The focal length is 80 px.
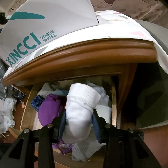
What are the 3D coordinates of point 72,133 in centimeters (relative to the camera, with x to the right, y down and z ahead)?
(-1.4, 6.6, 9.0)

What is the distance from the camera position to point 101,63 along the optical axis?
9.0cm

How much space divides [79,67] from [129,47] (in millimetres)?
66

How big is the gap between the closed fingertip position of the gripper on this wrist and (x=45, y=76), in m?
0.11

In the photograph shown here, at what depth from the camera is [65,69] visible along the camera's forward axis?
0.11m

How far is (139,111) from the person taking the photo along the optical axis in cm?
29.4

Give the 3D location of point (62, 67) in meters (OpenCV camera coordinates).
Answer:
(-0.029, -0.022, 0.102)

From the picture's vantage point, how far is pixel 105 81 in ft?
1.01

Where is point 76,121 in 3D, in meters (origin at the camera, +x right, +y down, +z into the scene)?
(-0.009, 0.049, 0.095)

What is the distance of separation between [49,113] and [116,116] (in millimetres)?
181

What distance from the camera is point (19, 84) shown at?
0.765 feet

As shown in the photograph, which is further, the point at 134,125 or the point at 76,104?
the point at 134,125

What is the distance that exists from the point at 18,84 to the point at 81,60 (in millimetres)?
298

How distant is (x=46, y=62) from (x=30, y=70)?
4.6 cm

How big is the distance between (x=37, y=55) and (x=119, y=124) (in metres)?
0.52

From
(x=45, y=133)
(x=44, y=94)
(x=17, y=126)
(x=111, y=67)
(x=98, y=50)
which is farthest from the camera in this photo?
(x=17, y=126)

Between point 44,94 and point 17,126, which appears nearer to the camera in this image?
point 44,94

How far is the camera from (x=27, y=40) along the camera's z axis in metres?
0.12

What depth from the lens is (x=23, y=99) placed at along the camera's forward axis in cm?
84.5

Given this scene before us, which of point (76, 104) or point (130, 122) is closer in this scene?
point (76, 104)

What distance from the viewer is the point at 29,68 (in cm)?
11.7

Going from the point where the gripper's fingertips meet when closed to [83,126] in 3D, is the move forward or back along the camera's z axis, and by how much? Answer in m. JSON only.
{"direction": "back", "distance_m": 0.031}

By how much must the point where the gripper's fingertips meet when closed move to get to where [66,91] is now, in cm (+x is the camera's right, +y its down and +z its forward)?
(-5.7, -1.8, 17.2)

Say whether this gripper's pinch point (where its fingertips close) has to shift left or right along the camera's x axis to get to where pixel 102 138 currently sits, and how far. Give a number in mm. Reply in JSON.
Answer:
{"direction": "right", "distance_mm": 26}

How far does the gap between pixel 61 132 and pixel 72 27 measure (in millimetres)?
156

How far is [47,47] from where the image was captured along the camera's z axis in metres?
0.11

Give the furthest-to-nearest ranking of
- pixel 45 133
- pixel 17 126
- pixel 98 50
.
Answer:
pixel 17 126
pixel 98 50
pixel 45 133
